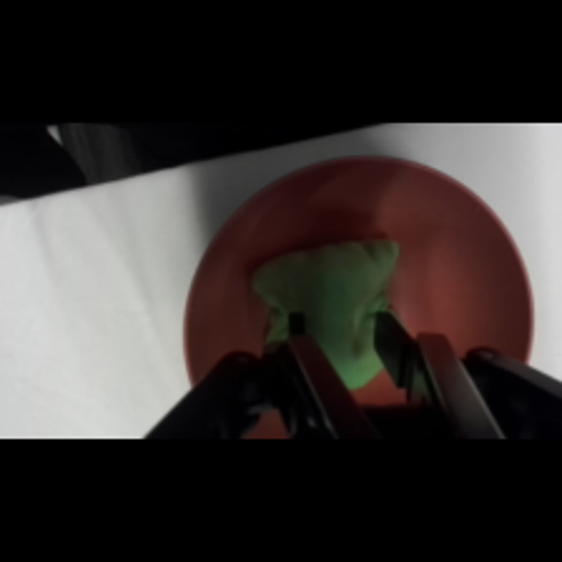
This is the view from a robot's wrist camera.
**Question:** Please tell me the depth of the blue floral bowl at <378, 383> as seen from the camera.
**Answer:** This image doesn't seem to have a blue floral bowl in it.

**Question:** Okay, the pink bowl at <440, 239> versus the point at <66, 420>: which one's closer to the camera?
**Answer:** The pink bowl at <440, 239>

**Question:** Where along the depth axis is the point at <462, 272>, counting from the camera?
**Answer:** Approx. 18.0 centimetres

